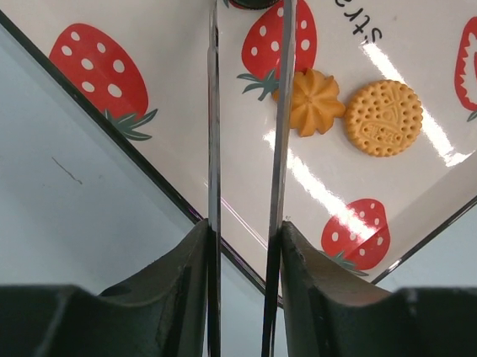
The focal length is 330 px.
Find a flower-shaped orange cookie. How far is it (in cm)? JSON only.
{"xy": [317, 106], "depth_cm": 20.2}
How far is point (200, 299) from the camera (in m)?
0.111
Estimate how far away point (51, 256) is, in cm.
23.1
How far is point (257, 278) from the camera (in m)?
0.227
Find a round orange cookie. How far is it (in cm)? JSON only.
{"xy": [384, 112], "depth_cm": 20.5}
